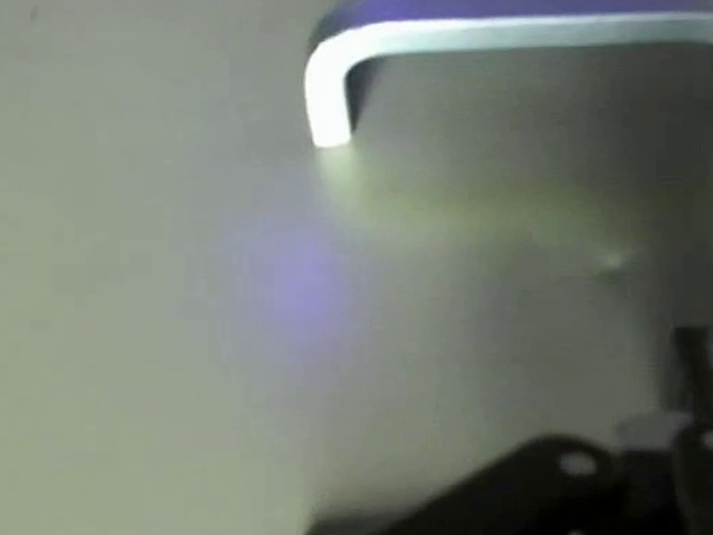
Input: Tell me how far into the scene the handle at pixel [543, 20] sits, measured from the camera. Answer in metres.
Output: 0.20
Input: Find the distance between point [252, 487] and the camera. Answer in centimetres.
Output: 19
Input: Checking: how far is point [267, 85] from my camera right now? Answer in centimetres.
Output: 25
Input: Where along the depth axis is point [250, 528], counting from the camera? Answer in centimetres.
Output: 19
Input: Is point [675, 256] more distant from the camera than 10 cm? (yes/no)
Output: Yes.
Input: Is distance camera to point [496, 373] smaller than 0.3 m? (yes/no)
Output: Yes.
